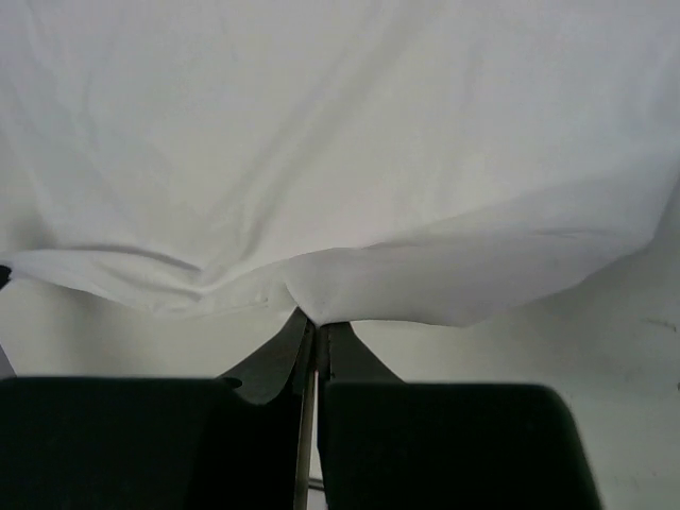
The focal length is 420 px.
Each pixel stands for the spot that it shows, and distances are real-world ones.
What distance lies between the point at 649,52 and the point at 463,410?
8.43 inches

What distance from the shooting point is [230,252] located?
33.8 cm

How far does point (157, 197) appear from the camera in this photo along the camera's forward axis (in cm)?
35.8

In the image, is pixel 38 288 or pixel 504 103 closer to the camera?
pixel 504 103

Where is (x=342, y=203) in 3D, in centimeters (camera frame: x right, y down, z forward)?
(0.1, -3.8, 27.3)

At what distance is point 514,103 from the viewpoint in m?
0.206

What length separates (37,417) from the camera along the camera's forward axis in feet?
0.104

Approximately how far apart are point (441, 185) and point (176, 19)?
21.7cm

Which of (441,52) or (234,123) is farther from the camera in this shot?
(234,123)

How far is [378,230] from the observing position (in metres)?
0.266

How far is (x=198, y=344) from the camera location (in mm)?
403

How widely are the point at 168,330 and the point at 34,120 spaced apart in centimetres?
24.8

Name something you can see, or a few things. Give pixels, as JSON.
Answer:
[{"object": "hem", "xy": [351, 287]}]

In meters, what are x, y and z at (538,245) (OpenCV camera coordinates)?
(0.105, -0.008, 0.221)

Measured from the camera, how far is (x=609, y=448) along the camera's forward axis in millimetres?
241

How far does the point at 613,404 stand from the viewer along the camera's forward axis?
232 mm

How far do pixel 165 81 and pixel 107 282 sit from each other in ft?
0.663
